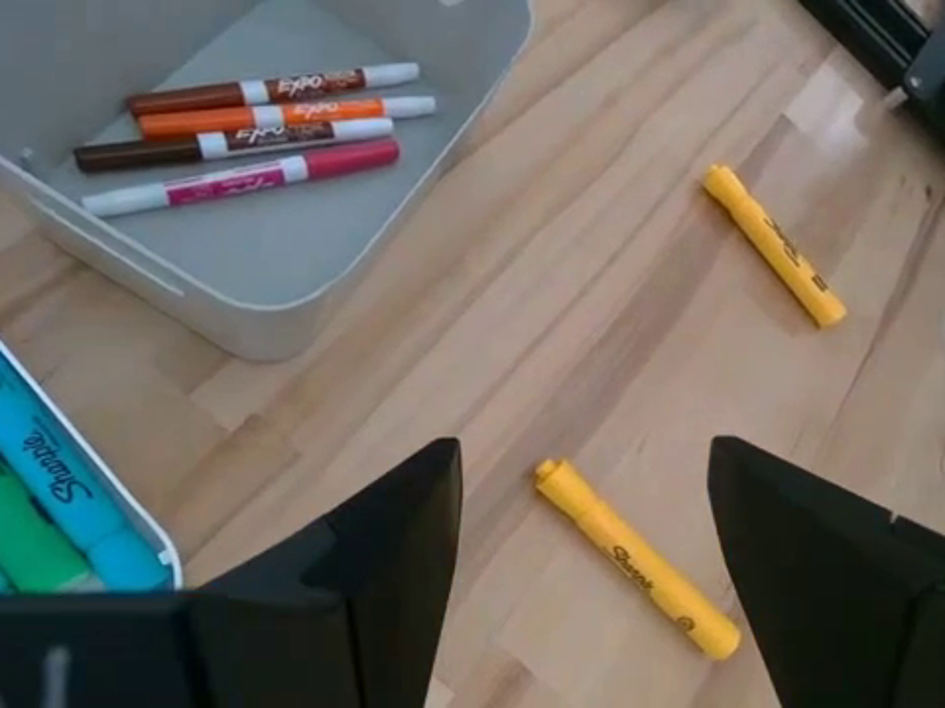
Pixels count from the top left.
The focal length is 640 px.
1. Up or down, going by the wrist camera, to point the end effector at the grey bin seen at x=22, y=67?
Up, in the camera frame.
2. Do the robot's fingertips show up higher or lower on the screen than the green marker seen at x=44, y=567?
In the image, the robot's fingertips appear higher than the green marker seen at x=44, y=567.
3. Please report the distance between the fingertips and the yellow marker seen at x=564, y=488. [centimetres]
I'd put it at 18.0 cm.
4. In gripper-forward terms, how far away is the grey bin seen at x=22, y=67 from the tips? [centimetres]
14.5 cm along the approach axis.
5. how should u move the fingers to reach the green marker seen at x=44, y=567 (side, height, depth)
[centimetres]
Move the gripper 16.9 cm left, 7.8 cm down and 7.2 cm forward.
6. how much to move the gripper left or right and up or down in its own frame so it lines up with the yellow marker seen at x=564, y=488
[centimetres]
To line the gripper up with the yellow marker seen at x=564, y=488 in its own frame, it should move 0.3 cm right and 9.6 cm down.
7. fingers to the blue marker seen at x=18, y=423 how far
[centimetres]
Around 21.1 cm, I'd say.
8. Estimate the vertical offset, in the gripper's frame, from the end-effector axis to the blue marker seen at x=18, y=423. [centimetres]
The up/down offset of the blue marker seen at x=18, y=423 from the tool axis, in the end effector's frame, is 3.8 cm down.
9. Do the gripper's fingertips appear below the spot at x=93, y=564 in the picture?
No.
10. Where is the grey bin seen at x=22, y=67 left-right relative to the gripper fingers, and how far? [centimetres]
Probably 18.9 cm left.
